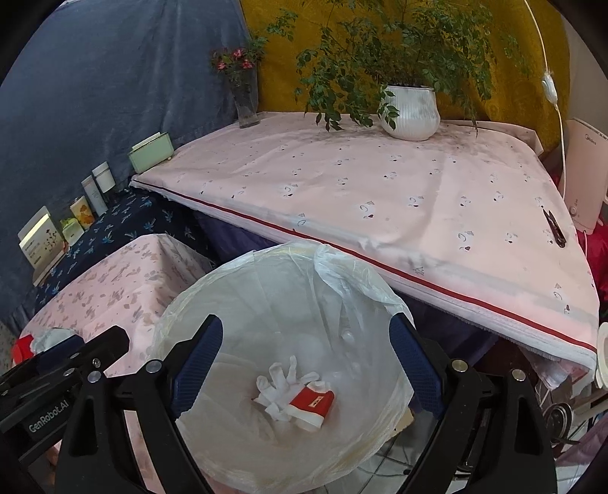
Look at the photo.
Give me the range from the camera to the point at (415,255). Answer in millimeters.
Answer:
approximately 214 millimeters
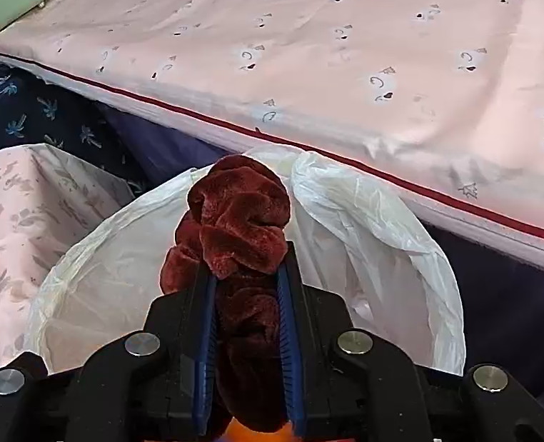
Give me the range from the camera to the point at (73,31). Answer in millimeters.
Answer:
approximately 555 millimeters
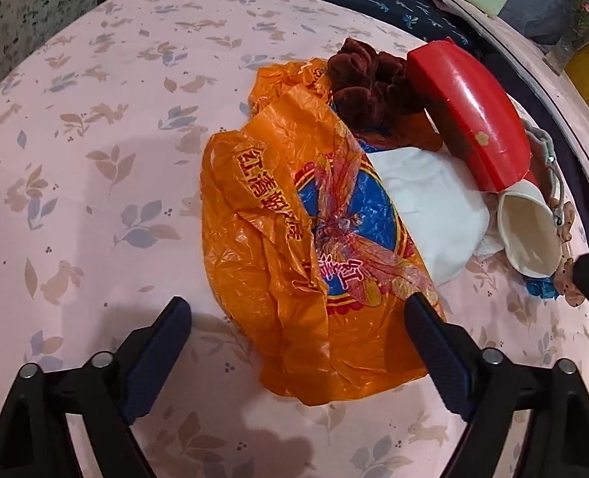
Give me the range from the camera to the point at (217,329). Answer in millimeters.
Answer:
approximately 122 millimeters
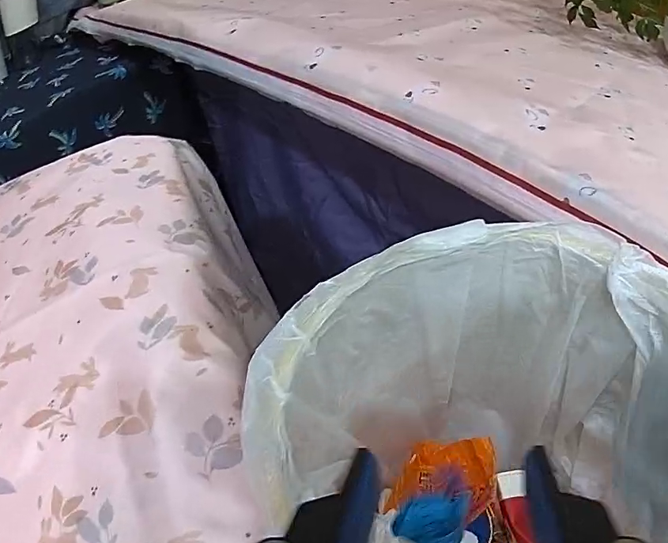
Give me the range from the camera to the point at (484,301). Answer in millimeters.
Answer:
approximately 294 millimeters
